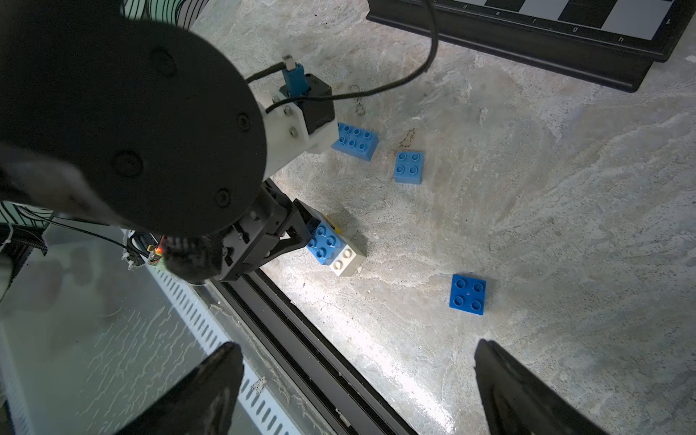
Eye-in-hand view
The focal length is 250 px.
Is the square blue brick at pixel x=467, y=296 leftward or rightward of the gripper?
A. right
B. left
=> A.
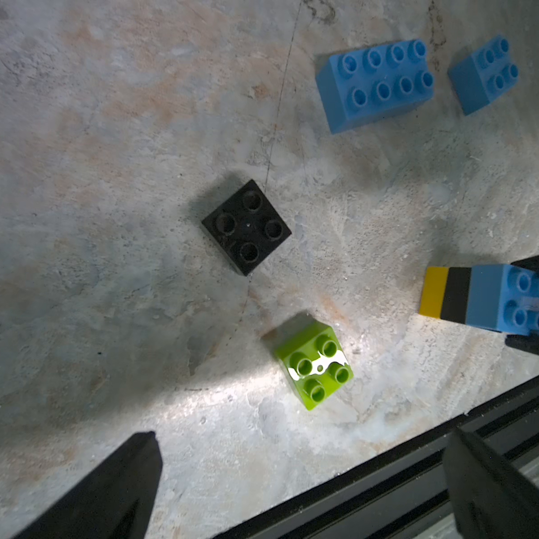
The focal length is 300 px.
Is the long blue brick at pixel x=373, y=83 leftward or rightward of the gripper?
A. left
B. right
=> B.
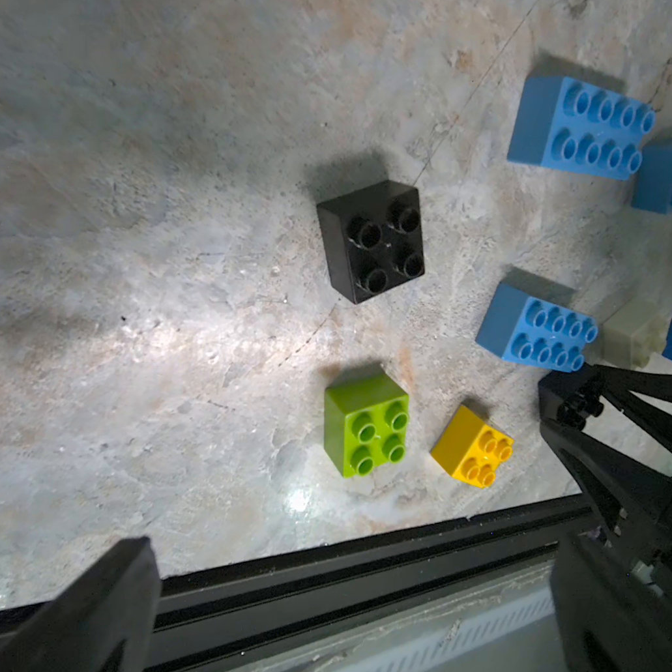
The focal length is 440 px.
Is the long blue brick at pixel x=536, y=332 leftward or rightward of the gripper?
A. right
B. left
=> A.
